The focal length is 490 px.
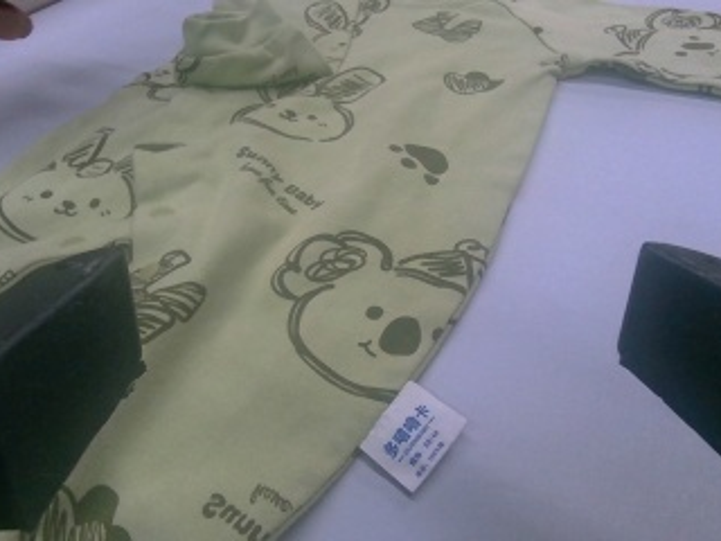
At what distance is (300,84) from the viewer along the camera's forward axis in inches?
11.20

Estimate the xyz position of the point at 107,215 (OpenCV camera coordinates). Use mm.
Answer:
(-113, -25, 214)

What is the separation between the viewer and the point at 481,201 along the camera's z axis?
20.8cm

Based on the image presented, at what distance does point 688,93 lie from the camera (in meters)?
0.251

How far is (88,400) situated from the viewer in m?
0.073

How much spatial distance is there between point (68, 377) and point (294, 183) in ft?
0.545

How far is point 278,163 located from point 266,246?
0.187ft

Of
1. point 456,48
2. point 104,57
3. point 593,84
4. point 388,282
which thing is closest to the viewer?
point 388,282

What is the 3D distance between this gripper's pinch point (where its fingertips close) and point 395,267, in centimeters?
7.5

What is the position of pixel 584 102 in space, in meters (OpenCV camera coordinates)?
(0.115, -0.086, 0.254)

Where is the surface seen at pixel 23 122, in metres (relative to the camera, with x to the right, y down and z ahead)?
(-0.207, -0.091, 0.291)

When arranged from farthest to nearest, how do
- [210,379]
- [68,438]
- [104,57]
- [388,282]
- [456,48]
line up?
1. [104,57]
2. [456,48]
3. [388,282]
4. [210,379]
5. [68,438]

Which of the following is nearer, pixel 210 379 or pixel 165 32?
pixel 210 379

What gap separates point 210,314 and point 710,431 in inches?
5.64

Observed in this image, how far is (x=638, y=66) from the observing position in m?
0.266

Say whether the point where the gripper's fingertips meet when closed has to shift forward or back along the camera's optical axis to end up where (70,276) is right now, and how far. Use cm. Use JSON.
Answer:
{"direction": "back", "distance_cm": 3.9}

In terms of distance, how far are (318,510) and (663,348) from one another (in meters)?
0.093

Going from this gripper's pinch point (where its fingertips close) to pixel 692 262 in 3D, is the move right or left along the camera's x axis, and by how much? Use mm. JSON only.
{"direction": "right", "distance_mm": 48}

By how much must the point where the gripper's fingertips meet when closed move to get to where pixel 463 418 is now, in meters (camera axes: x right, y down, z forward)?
(0.025, 0.037, 0.031)

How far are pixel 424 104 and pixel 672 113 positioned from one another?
11.9cm

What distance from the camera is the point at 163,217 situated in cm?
19.9

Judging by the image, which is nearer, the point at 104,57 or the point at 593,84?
the point at 593,84

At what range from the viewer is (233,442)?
0.143m

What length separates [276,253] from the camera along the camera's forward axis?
0.637ft

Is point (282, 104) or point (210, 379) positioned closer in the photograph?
point (210, 379)

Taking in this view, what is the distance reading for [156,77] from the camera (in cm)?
29.9

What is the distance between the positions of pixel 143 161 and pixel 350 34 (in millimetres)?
171
